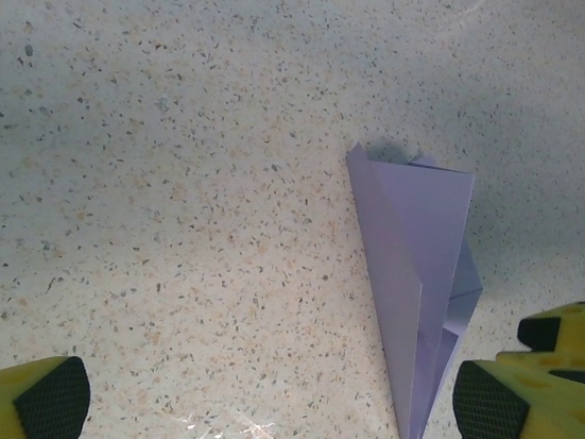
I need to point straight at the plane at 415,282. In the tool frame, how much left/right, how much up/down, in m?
0.084 right / 0.064 down
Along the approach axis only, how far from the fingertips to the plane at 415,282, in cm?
13.3
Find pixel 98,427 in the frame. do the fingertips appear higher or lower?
higher
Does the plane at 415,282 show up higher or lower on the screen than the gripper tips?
higher
